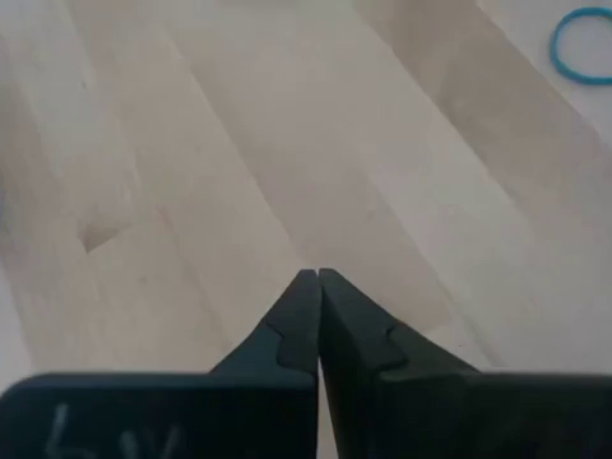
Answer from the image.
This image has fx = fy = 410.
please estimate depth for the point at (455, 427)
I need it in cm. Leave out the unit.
4.1
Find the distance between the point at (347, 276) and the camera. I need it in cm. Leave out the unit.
18.7
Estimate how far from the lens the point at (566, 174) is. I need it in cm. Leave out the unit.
18.8
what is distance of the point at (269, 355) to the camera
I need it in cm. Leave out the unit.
6.3
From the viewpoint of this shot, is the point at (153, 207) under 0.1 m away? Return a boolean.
false
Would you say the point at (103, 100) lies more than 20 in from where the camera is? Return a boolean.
false
